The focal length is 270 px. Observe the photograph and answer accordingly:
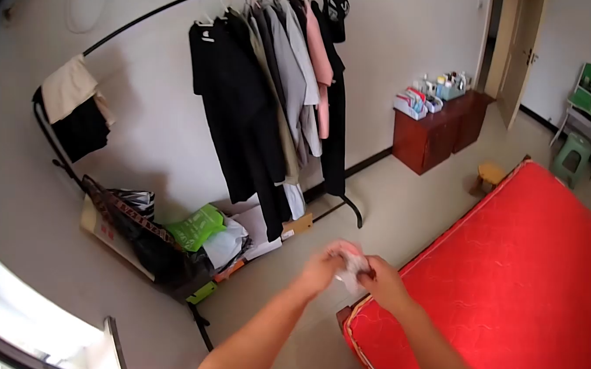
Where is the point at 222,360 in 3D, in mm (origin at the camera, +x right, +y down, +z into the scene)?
(-121, 252, 326)

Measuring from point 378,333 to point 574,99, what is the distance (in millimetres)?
2960

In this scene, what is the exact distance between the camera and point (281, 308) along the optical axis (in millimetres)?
379

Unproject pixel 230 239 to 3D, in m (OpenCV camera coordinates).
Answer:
(-0.353, 0.286, 1.391)

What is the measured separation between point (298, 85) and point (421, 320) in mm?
787

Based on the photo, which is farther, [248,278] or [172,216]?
[248,278]

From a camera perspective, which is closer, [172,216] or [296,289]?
[296,289]

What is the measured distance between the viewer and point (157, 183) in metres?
1.282

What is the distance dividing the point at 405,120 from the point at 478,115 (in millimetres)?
973

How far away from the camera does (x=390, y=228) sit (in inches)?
68.29

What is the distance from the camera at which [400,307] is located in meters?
0.408

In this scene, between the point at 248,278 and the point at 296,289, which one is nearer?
the point at 296,289

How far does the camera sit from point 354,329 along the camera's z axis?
95.0 cm

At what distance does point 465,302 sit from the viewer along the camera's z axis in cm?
89.0

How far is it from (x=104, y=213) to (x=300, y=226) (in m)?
1.105

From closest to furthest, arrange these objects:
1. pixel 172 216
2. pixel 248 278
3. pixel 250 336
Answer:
pixel 250 336
pixel 172 216
pixel 248 278

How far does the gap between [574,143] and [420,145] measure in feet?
5.354

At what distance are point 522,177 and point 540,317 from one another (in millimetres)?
980

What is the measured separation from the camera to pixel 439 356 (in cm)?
34.2

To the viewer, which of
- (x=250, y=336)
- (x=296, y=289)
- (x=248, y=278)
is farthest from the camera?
(x=248, y=278)

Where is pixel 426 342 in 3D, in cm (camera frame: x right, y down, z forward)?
(21.9, 27.5, 36.5)

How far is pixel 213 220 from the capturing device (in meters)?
1.361

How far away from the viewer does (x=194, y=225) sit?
1452 millimetres
